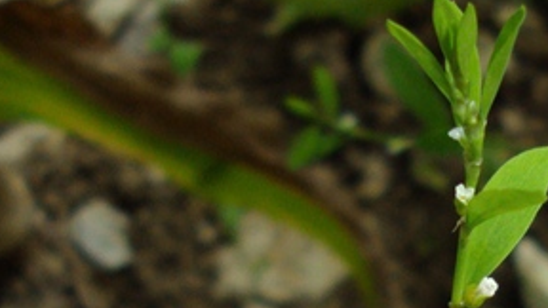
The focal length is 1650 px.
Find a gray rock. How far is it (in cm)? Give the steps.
Position in the image: (276, 265)
Edges: (219, 257), (347, 274)
Size in the image = √((347 − 219)² + (274 − 257)²) = 129 px
Actual size ≈ 2.0 cm
Depth = focal length × actual size / size in the image = 1650 × 2.0 / 129 = 25.6 cm
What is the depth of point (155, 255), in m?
0.26
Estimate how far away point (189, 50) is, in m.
0.27
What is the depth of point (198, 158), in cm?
23.7
